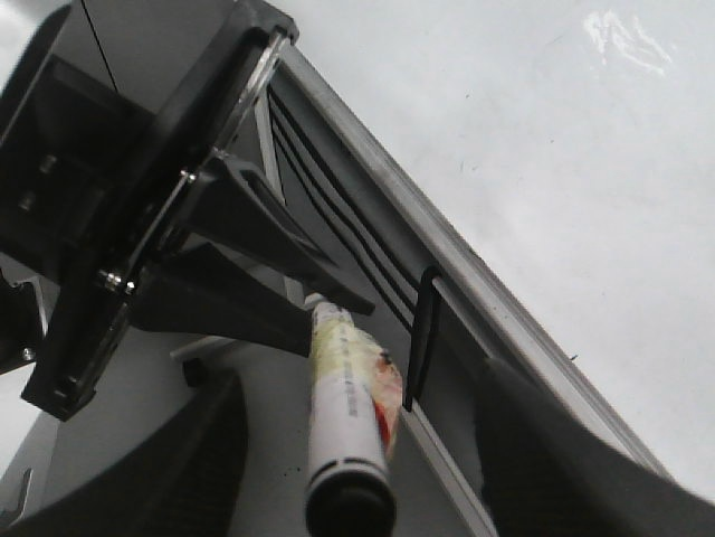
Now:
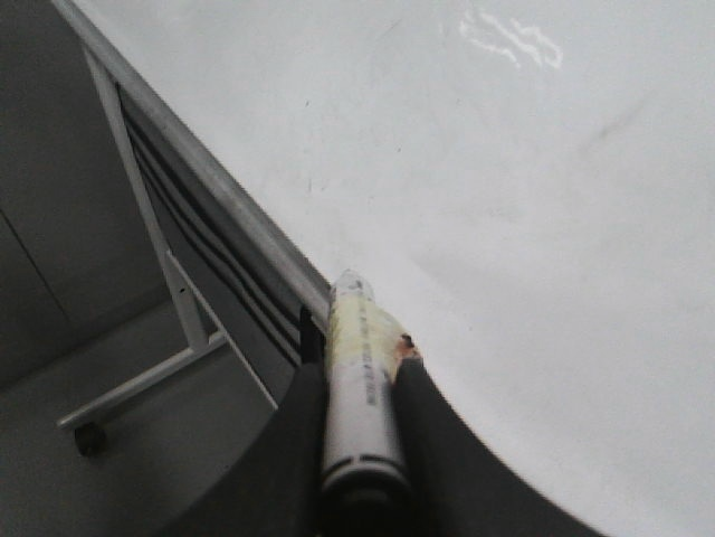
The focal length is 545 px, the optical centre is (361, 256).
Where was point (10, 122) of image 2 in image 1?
[161, 86]
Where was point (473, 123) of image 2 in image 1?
[623, 124]
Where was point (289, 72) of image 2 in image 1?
[453, 67]
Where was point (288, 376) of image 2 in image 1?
[397, 333]
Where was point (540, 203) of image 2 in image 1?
[678, 195]
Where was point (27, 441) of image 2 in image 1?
[142, 368]
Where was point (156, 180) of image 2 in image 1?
[292, 149]
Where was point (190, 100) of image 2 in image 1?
[354, 84]
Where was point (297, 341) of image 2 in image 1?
[413, 302]
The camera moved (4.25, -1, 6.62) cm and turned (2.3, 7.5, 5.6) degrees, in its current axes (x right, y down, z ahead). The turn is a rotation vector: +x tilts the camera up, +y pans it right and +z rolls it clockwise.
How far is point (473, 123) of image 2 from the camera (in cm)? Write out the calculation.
Match in image 1: (623, 124)
Lens distortion: small
With the camera's turn undone = (623, 124) rotated by (-2.3, -7.5, -5.6) degrees = (526, 133)
Parallax in x = 526 − 473 = 53 px
Pixels from centre = 526 − 361 = 165 px
Depth = (focal length × move right − pixels from centre × move ahead) ÷ parallax = (545 × 4.25 − 165 × 6.62) ÷ 53 = (2316.25 − 1092.3) ÷ 53 = 1223.95 ÷ 53 = 23.1 cm
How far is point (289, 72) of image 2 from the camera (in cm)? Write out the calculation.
Match in image 1: (453, 67)
Lens distortion: small
With the camera's turn undone = (453, 67) rotated by (-2.3, -7.5, -5.6) degrees = (363, 89)
Parallax in x = 363 − 289 = 74 px
Pixels from centre = 363 − 361 = 2 px
Depth = (focal length × move right − pixels from centre × move ahead) ÷ parallax = (545 × 4.25 − 2 × 6.62) ÷ 74 = (2316.25 − 13.24) ÷ 74 = 2303.01 ÷ 74 = 31.1 cm
